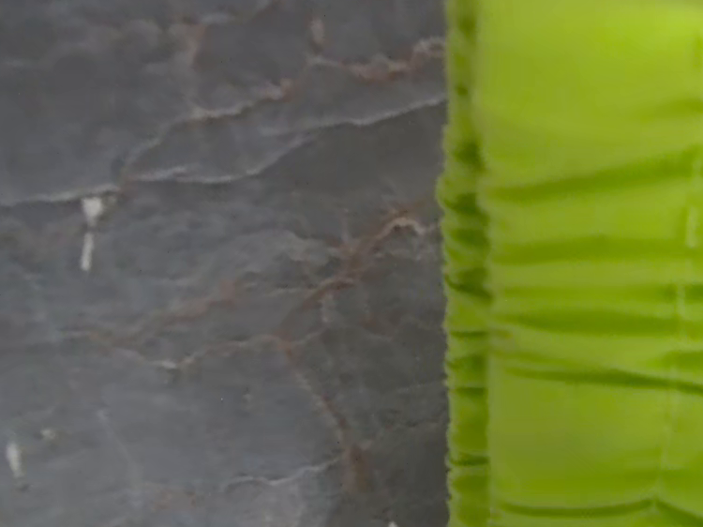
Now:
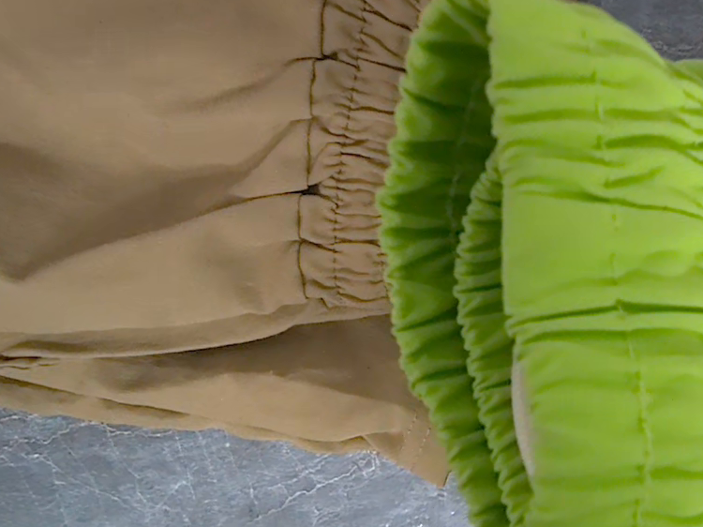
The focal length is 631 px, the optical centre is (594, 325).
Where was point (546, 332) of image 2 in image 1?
moved
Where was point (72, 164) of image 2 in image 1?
out of view
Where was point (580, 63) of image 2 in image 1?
moved
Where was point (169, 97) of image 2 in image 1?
out of view
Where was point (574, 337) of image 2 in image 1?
moved
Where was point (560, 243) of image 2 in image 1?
moved
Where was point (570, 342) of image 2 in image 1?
moved
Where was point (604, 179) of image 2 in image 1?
moved
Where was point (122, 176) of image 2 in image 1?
out of view
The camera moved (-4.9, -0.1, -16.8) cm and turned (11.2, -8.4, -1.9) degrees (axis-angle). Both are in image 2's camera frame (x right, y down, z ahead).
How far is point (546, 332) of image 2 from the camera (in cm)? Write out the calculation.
In image 1: it moved, so can't triangulate
Depth ≈ 7.5 cm
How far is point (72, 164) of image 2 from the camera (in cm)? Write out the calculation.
In image 1: out of view, so can't triangulate
Depth ≈ 21.8 cm
